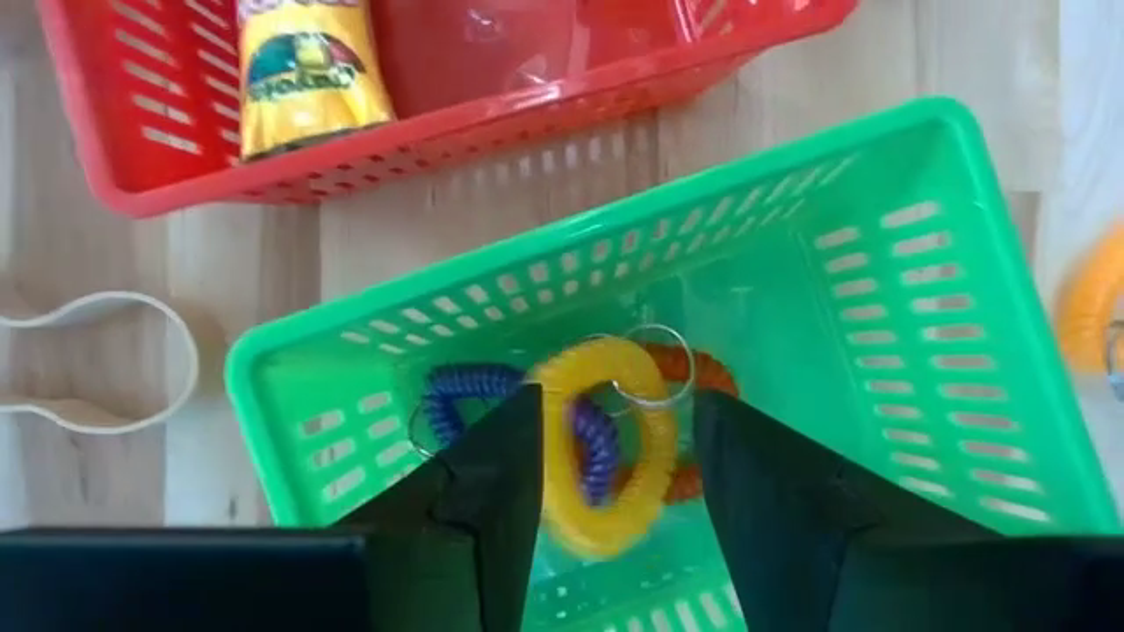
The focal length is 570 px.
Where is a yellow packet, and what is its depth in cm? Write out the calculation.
Location: (313, 90)
Edges: (240, 79), (381, 77)
Apparent size = sqrt((381 - 240)^2 + (79 - 77)^2) = 141 px
True size: about 3.0 cm
Depth = focal length * true size / apparent size = 570 * 3.0 / 141 = 12.1 cm
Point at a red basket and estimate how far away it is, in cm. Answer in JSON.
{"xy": [510, 71], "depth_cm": 16.4}
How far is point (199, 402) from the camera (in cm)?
16.1
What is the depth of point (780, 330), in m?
0.164
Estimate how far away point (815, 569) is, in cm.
6.4
